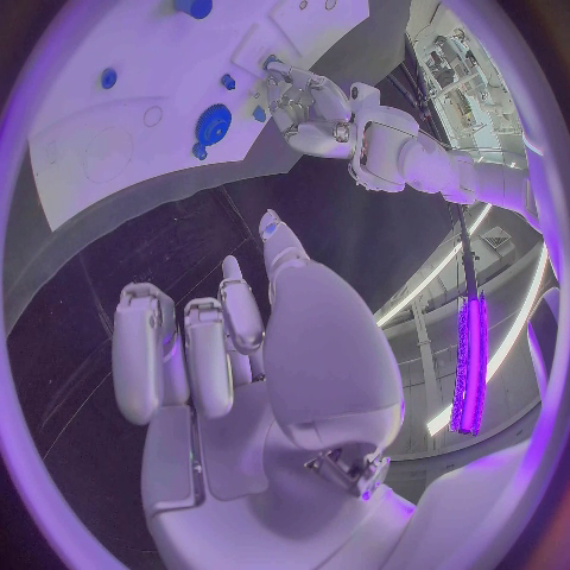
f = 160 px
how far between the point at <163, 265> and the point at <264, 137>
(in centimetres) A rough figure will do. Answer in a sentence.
My estimate is 62 centimetres.
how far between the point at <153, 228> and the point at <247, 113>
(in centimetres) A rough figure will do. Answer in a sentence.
My estimate is 64 centimetres.
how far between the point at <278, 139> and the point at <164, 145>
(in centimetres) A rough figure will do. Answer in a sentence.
My estimate is 34 centimetres.
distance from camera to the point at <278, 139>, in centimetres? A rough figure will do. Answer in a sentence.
It's roughly 39 centimetres from the lens.
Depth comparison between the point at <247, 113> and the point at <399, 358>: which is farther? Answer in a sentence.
The more distant is the point at <399, 358>.
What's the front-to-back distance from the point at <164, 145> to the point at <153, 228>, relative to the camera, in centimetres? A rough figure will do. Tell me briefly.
Roughly 43 centimetres.
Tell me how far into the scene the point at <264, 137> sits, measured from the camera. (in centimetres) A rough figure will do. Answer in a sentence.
I'd say 34 centimetres.
